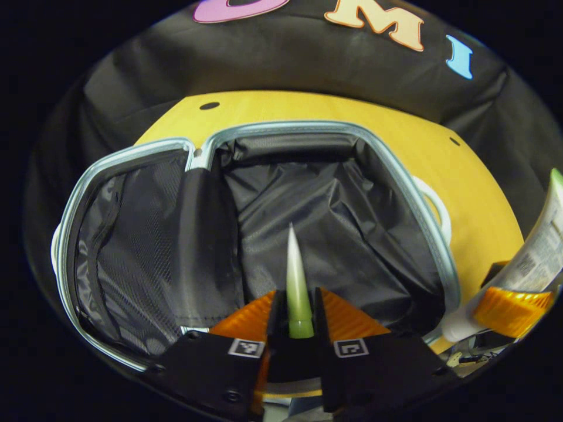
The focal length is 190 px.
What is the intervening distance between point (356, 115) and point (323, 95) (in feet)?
0.50

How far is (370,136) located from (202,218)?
23.9 centimetres

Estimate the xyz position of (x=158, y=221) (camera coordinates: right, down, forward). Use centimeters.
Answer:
(-13.7, 1.3, 17.5)

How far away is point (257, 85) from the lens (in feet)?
1.47

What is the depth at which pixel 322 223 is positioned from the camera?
0.22m

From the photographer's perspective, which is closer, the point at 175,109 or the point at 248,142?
the point at 248,142

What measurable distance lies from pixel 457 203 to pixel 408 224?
24.7 centimetres

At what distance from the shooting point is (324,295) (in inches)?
4.73

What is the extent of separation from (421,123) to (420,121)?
0.03 meters

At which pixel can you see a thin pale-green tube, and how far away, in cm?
(294, 264), 15.9 cm

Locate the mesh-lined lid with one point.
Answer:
(129, 235)

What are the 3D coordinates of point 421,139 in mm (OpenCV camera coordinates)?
(391, -235, 385)

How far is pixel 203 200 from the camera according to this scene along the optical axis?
0.16 m

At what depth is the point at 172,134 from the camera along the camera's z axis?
1.078 feet

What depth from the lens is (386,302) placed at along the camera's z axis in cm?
15.6

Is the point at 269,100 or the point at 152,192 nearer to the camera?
the point at 152,192

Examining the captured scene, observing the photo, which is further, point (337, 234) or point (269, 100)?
point (269, 100)

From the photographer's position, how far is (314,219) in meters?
0.22

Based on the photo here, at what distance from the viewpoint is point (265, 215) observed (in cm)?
22.0
